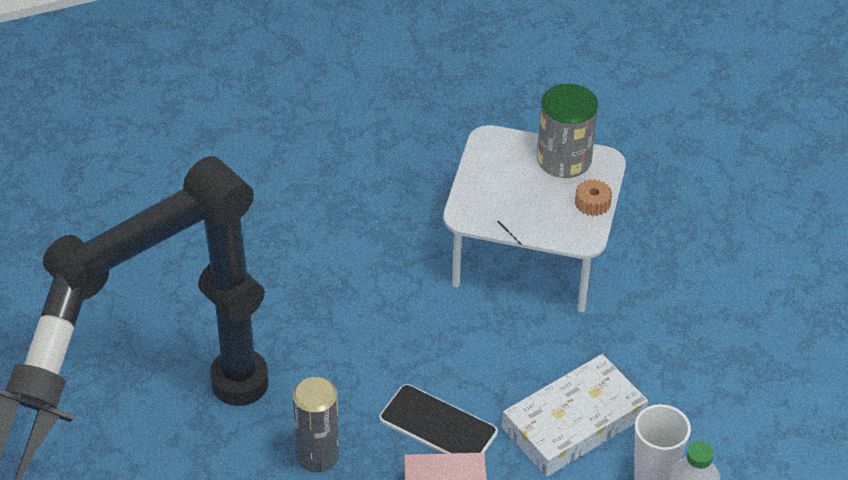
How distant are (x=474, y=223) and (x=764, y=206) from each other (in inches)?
18.14

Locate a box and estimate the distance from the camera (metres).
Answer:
[573, 414], 2.403 metres

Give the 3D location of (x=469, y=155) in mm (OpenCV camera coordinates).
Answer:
(61, -113, 2571)

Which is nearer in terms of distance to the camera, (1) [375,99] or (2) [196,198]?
(2) [196,198]

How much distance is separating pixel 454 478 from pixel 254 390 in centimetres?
29.1

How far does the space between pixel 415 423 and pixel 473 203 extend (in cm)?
30.2

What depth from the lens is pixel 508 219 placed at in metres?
2.495

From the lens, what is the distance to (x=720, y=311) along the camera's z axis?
2.565 meters

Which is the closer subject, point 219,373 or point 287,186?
point 219,373

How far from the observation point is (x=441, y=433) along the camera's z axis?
95.09 inches

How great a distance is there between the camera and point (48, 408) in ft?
7.447

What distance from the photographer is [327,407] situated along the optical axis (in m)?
2.288

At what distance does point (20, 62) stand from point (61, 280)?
667mm

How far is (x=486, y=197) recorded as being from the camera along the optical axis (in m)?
2.520

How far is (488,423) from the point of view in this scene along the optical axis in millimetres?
2427

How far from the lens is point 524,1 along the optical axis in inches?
117.10

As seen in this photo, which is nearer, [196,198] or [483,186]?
[196,198]

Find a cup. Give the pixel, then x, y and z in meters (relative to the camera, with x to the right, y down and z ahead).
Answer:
[659, 441], at (0.289, 0.247, 2.359)

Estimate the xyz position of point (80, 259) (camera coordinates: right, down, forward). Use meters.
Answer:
(-0.410, 0.023, 2.295)
